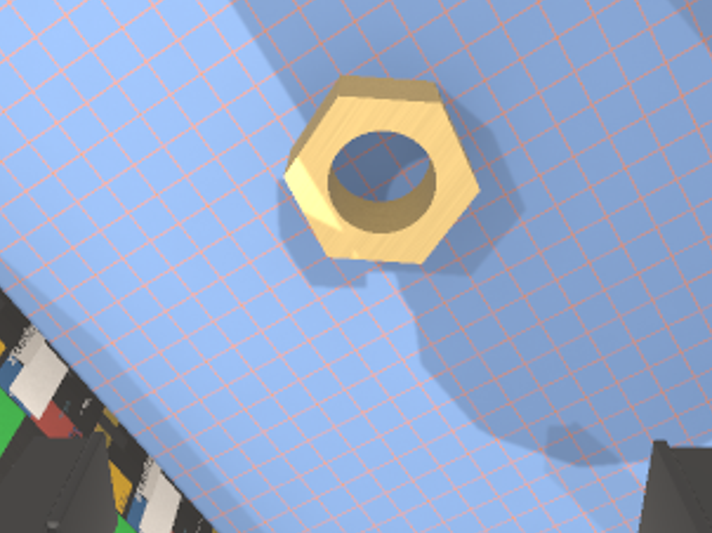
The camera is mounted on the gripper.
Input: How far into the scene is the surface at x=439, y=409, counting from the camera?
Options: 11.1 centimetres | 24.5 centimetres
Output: 24.5 centimetres
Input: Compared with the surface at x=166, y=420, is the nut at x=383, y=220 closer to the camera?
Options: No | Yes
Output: Yes
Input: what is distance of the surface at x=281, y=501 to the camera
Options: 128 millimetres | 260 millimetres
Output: 260 millimetres
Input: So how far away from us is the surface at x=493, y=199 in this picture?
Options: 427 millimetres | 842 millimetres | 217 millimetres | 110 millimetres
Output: 217 millimetres
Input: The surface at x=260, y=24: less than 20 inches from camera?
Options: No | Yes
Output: Yes
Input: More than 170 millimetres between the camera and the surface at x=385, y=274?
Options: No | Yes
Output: Yes
